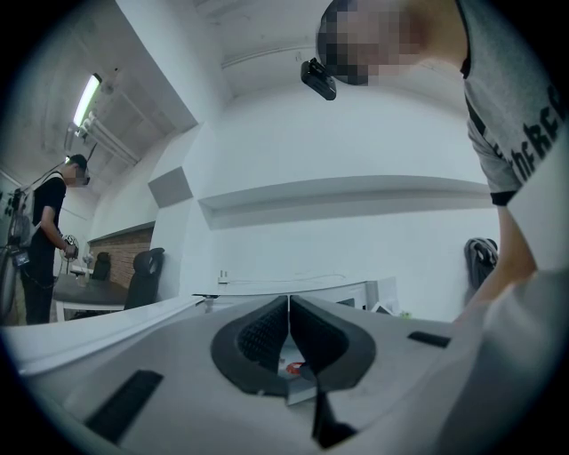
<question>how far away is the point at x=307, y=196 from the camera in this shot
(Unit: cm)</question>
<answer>75.7 centimetres</answer>
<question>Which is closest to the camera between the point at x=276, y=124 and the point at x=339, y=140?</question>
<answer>the point at x=339, y=140</answer>
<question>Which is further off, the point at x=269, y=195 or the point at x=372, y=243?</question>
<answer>the point at x=269, y=195</answer>
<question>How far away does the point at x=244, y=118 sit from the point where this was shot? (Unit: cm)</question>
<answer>85.4 centimetres</answer>
